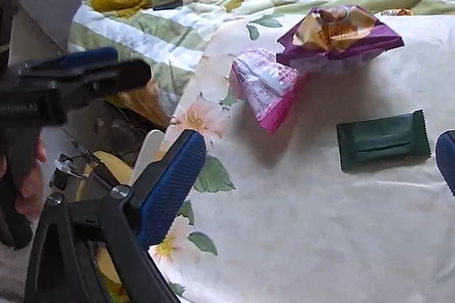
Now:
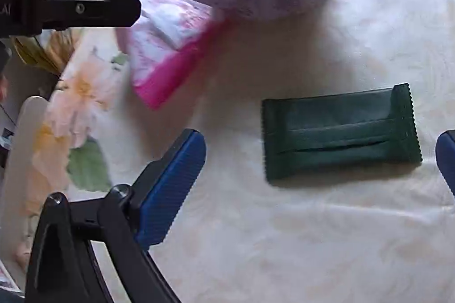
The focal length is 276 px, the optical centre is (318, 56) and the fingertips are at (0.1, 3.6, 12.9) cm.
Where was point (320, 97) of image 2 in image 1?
[371, 121]
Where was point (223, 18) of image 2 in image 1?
[305, 74]
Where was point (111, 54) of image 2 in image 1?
[219, 97]
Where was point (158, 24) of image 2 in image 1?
[265, 80]
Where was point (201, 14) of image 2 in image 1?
[291, 72]
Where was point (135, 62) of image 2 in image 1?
[255, 106]
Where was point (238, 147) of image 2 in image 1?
[322, 153]
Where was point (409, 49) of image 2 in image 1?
[424, 87]
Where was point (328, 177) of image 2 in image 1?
[377, 165]
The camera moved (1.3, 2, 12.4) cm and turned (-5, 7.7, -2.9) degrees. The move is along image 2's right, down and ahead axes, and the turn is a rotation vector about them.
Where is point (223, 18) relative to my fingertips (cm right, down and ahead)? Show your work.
Same point in image 1: (305, 74)
Lens distortion: too large to triangulate
Estimated depth: about 19.7 cm
Right of the camera: about -7.1 cm
Down from the camera: about -2.8 cm
From the fingertips = (right, down, depth) - fingertips = (-7.1, -2.8, 19.7) - (0.1, 3.6, 12.9) = (-7.2, -6.4, 6.8) cm
Would the fingertips close on that exact spot? no
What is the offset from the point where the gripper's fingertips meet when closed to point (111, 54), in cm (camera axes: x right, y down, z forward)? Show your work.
Same point in image 1: (219, 97)
Lens distortion: too large to triangulate
Estimated depth: about 19.6 cm
Right of the camera: about -18.5 cm
Down from the camera: about -0.2 cm
From the fingertips = (right, down, depth) - fingertips = (-18.5, -0.2, 19.6) - (0.1, 3.6, 12.9) = (-18.6, -3.8, 6.7) cm
Would the fingertips close on that exact spot? no
